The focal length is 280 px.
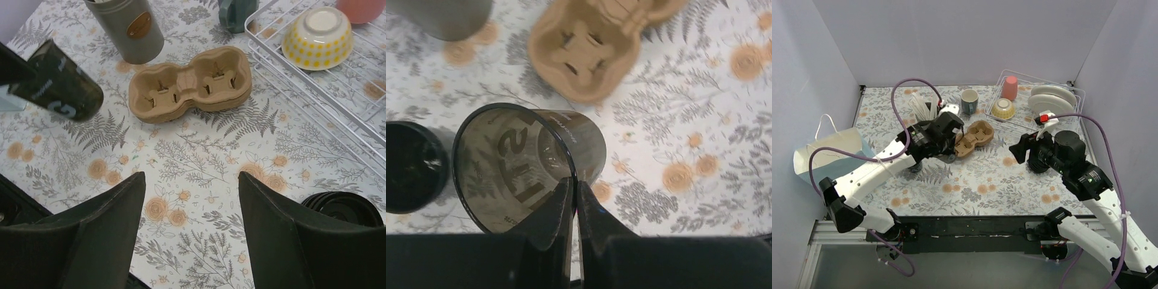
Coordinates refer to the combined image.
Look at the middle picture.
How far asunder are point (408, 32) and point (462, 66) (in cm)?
7.7

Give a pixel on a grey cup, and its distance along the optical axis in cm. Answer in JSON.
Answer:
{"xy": [440, 3], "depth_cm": 26.4}

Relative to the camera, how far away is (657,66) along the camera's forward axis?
361 millimetres

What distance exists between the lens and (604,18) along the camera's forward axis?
29.7cm

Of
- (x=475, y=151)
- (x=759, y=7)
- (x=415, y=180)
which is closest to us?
(x=475, y=151)

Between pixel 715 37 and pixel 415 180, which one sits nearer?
pixel 415 180

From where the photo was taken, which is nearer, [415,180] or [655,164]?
[415,180]

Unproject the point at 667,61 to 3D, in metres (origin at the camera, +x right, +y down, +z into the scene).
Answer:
(0.112, -0.106, 0.361)

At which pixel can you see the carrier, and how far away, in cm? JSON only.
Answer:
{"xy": [597, 43], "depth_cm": 33.1}

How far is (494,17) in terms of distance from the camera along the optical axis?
1.151 ft

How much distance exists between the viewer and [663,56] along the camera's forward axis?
1.181 feet

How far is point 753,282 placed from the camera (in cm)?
2.9

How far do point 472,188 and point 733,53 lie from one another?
352 millimetres

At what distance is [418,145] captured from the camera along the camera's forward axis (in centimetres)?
31.3

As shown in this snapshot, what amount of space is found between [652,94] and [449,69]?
0.26m

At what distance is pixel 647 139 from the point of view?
370mm

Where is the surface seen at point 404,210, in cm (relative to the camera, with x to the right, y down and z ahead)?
(-17.2, 6.5, 27.0)

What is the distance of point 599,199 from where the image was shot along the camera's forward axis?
0.38m

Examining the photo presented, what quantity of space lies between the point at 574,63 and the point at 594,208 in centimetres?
26.2
